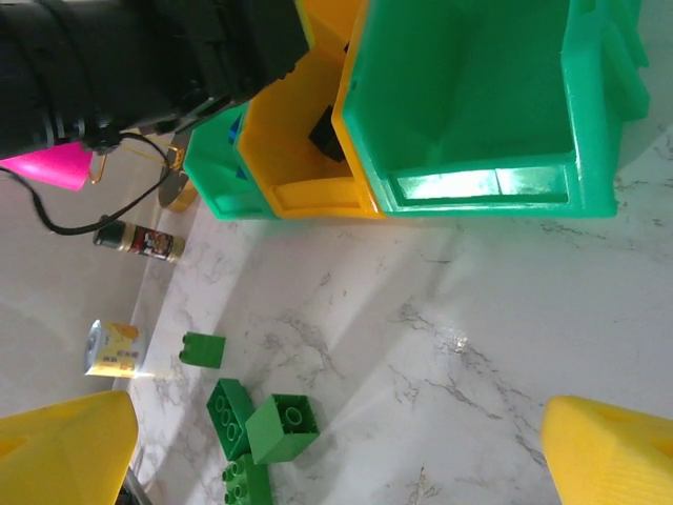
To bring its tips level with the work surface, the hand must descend 137 mm.
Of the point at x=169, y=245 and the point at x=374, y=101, the point at x=374, y=101 is higher.
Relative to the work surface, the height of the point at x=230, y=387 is 18 mm.
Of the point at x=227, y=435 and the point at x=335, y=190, the point at x=227, y=435 is lower.
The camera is 205 mm above the work surface.
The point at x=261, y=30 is 131 mm above the work surface.
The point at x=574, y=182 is 41 mm above the work surface.
